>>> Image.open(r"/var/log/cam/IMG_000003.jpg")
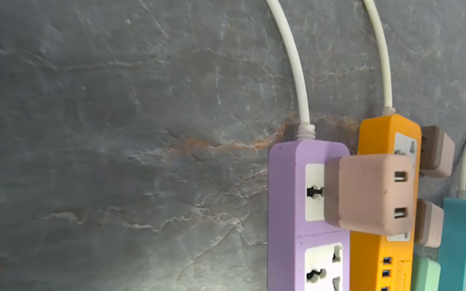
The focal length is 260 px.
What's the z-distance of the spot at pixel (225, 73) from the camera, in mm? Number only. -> 172
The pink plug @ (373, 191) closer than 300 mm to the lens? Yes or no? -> yes
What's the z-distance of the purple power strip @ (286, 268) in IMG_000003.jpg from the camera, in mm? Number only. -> 153
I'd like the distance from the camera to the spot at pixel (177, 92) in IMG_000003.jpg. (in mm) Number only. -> 160
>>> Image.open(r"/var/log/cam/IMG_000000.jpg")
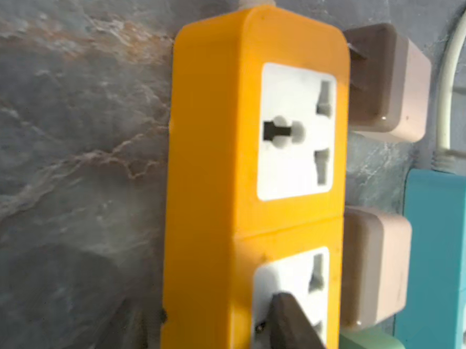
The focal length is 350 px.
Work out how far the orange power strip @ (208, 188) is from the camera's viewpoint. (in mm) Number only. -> 95
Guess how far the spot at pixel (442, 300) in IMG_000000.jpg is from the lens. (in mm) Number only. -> 214
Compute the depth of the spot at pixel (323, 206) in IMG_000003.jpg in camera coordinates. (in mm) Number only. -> 158
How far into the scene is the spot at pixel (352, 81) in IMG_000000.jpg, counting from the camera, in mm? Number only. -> 151
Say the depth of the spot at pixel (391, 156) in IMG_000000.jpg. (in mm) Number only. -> 211
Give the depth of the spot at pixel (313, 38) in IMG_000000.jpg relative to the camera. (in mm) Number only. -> 101
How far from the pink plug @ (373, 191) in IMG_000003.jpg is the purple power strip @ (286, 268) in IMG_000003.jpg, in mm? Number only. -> 70
